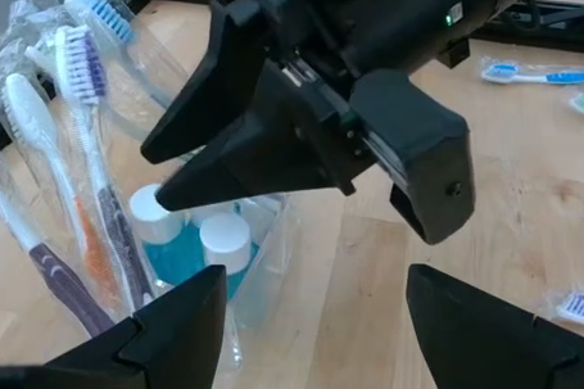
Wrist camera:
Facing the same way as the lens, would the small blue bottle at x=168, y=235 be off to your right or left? left
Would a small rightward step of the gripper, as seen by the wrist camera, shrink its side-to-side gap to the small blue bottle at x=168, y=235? no
